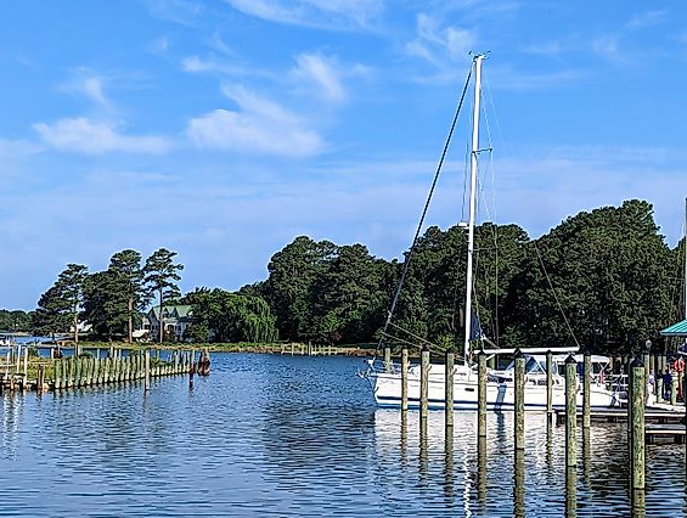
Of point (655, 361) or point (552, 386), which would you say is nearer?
point (552, 386)

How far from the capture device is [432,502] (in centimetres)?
3054

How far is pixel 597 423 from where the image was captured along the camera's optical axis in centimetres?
4985

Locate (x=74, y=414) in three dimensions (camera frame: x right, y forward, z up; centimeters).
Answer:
(-1162, 5600, -670)

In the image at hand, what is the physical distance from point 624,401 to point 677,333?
41.0 feet

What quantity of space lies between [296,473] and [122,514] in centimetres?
866

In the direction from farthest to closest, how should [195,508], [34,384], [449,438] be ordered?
[34,384] > [449,438] > [195,508]

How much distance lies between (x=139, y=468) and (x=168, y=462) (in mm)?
2148

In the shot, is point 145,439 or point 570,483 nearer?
point 570,483

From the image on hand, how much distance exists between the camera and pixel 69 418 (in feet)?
175

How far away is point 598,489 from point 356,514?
7.26 meters

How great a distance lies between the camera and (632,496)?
3008 cm

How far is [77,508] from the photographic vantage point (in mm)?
28451

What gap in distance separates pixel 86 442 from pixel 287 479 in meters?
11.7

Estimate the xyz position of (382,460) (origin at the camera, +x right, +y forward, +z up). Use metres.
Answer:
(1.17, 39.15, -6.06)

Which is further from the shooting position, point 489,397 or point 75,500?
point 489,397

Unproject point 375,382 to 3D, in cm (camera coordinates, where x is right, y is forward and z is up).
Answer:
(142, 5831, -554)

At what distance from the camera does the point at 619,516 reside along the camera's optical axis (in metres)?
28.4

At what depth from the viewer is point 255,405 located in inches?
2645

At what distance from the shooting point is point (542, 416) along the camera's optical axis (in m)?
54.2

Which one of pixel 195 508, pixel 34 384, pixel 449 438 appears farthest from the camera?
pixel 34 384

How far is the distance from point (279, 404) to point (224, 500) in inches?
1525

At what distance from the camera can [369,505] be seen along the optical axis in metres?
29.9
